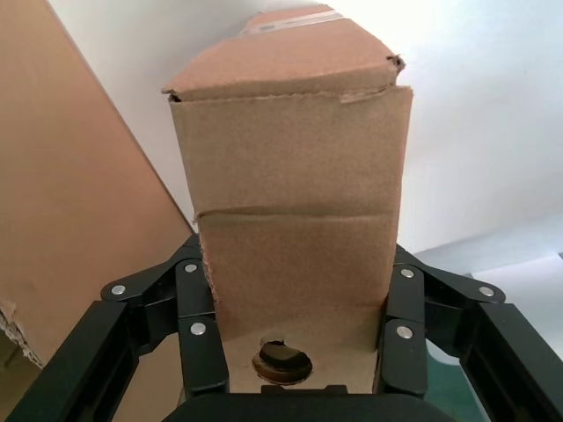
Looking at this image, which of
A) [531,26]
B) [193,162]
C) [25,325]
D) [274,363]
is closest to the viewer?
[193,162]

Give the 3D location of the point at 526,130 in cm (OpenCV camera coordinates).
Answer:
(18.6, -6.1, 29.9)

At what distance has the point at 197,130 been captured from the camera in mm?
85

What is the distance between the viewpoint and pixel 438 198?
0.336 m

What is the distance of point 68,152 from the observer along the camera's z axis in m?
0.247

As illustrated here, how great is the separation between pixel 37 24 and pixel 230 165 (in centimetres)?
24.9

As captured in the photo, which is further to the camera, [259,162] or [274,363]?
[274,363]

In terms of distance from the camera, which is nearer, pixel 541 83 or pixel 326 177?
pixel 326 177

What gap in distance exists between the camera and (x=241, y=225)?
0.098m

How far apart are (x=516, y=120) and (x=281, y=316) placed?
27.1 cm

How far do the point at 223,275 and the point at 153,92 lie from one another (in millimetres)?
240

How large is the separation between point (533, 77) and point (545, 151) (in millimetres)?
65

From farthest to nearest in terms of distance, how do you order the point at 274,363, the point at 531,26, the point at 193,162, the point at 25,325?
the point at 531,26 → the point at 25,325 → the point at 274,363 → the point at 193,162

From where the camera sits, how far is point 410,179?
327 millimetres

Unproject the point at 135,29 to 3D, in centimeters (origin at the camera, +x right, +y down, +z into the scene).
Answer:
(-10.4, -12.8, 26.5)

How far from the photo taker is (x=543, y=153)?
311 mm

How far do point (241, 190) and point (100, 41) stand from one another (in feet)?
0.806

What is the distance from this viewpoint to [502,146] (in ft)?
1.008

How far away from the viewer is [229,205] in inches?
3.74

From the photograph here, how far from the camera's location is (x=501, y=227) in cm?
35.3

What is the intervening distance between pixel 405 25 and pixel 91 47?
0.221 m

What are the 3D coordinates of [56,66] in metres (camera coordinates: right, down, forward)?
(-0.156, -0.100, 0.257)
